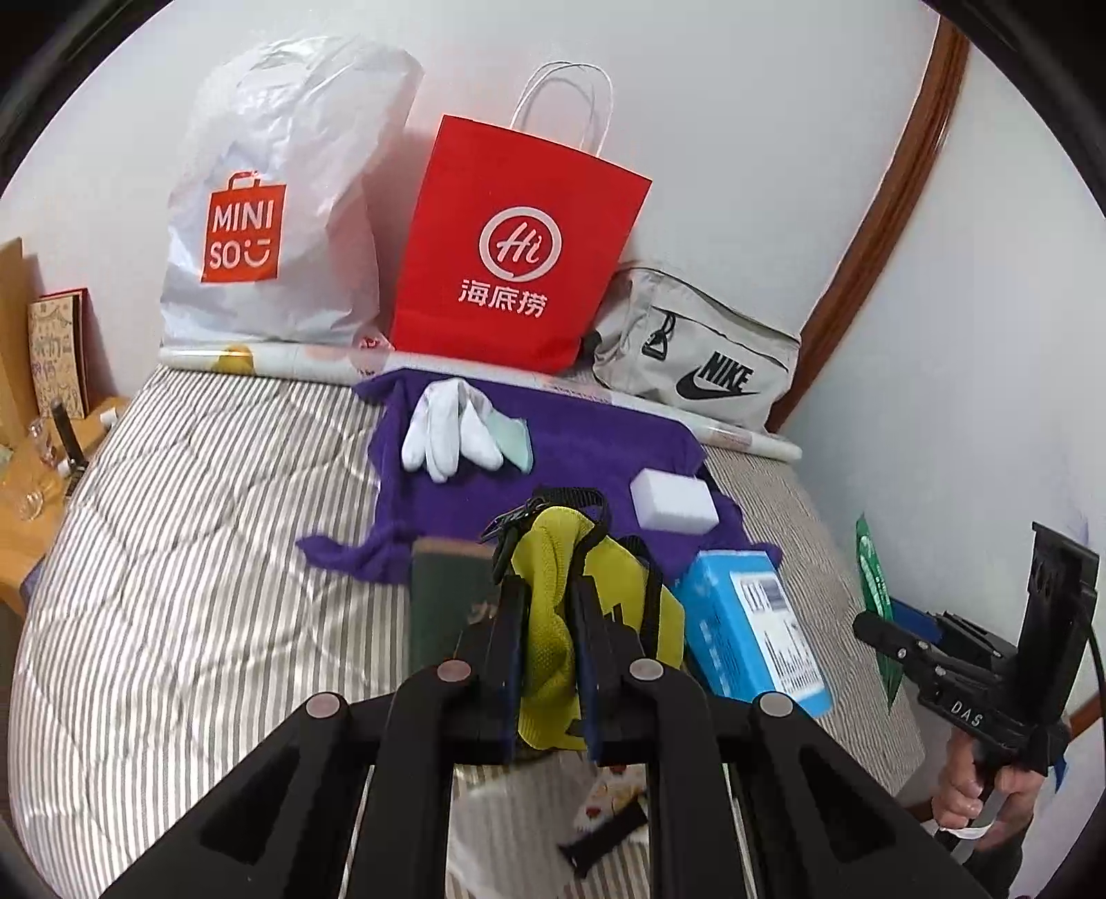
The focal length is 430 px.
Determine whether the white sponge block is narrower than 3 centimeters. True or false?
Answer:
False.
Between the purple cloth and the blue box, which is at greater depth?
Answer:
The purple cloth.
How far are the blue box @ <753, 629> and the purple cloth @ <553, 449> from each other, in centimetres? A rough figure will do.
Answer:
Roughly 25 centimeters.
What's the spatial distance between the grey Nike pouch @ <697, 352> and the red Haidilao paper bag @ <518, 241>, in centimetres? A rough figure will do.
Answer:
Roughly 26 centimeters.
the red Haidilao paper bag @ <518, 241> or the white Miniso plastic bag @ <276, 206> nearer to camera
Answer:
The white Miniso plastic bag.
